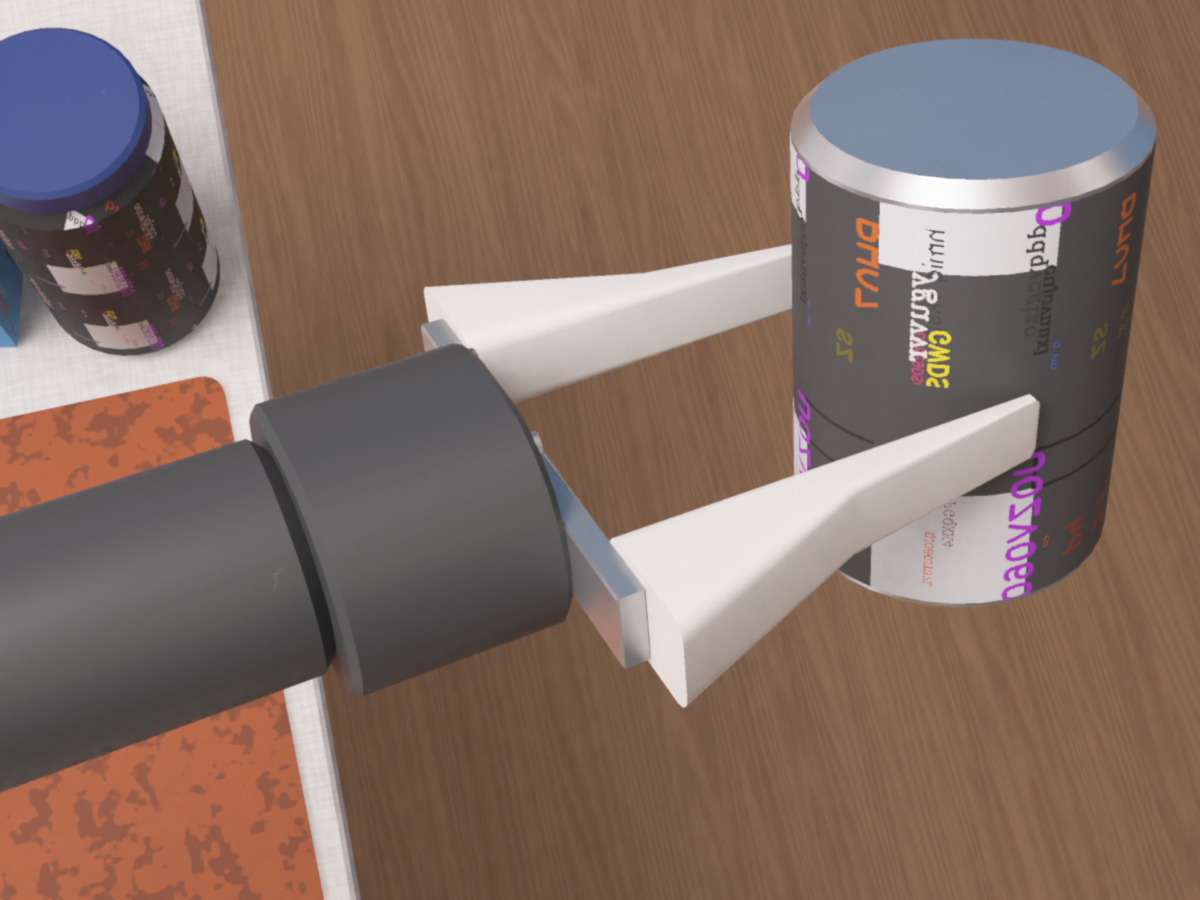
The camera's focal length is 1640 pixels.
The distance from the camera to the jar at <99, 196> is 590mm.
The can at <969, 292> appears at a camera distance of 323mm.
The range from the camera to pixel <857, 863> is 1483mm.
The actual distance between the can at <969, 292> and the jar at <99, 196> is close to 372mm.
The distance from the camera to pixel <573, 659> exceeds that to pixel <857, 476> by 1212mm.
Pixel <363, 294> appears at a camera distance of 1634mm.
